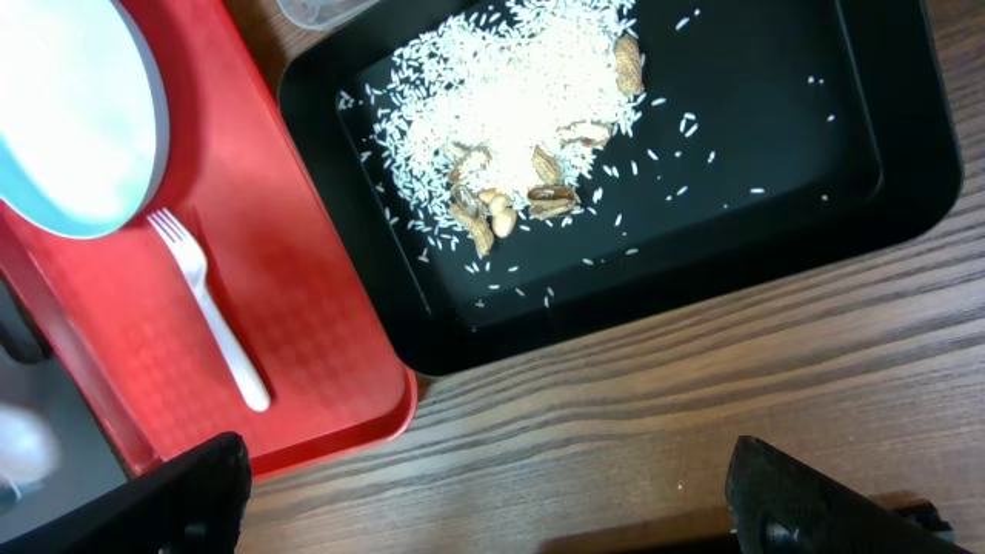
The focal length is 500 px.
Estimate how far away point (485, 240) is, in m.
0.29
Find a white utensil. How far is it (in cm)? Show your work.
Pixel: (182, 245)
Edge pixels: (162, 210), (267, 407)
Apparent size = sqrt((267 - 162)**2 + (407 - 210)**2) = 223 px
Physical size ~ 15.8 cm
Depth = focal length * physical size / apparent size = 500 * 15.8 / 223 = 35.4 cm
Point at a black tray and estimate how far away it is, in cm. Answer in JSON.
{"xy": [856, 174], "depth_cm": 23.2}
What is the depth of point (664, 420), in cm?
29.7
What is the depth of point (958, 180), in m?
0.19
